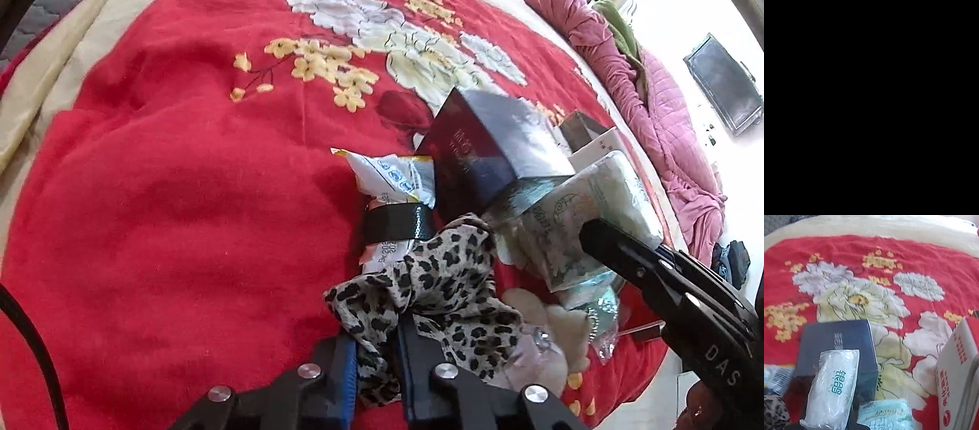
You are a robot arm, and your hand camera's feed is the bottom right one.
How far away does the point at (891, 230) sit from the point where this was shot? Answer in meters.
0.729 m
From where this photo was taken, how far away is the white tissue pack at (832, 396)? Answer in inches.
3.4 in
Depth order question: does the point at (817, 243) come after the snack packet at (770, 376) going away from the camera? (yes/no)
yes
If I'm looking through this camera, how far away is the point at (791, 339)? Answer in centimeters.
24.7 cm
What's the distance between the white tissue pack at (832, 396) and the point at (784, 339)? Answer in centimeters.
19.2 cm
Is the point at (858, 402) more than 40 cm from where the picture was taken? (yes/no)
no
